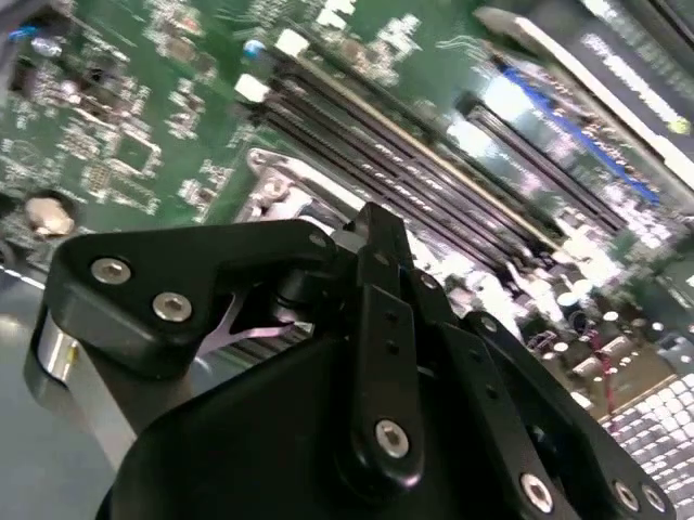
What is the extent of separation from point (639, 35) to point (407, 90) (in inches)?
3.36

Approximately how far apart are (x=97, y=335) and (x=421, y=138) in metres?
0.142

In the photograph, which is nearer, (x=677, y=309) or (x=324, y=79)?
(x=324, y=79)

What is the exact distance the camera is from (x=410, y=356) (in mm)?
85

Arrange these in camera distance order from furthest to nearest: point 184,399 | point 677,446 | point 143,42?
point 677,446 > point 143,42 > point 184,399

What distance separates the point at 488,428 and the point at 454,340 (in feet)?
0.083

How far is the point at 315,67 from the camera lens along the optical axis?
160 millimetres

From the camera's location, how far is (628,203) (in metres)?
0.192

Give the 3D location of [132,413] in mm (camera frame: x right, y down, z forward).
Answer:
(-33, 25, 67)

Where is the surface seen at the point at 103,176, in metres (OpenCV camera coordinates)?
(-0.109, -0.036, 0.192)

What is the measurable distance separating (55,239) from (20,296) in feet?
0.108

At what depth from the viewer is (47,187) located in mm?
196

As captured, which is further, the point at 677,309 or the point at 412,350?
the point at 677,309

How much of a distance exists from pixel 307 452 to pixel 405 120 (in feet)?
0.460

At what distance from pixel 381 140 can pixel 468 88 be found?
39 mm

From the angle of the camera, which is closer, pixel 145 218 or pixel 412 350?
pixel 412 350

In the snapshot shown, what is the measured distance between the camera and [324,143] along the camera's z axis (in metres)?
0.178

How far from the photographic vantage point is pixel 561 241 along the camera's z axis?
0.604ft

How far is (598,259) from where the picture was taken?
0.209 metres

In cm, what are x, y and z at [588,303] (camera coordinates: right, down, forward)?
(12.7, 2.5, 22.3)

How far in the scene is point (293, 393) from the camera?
74mm

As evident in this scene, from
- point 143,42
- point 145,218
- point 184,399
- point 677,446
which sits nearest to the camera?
point 184,399

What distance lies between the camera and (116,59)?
16.5 centimetres
